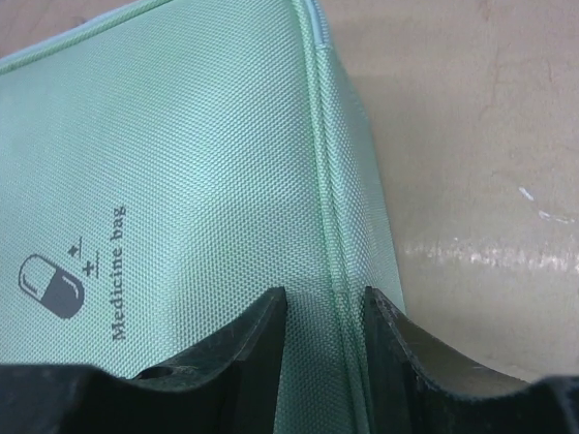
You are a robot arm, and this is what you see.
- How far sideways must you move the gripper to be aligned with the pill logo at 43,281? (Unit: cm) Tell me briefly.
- 13.0 cm to the left, more or less.
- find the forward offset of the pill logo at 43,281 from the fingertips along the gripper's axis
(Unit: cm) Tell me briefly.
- Something like 2.6 cm.
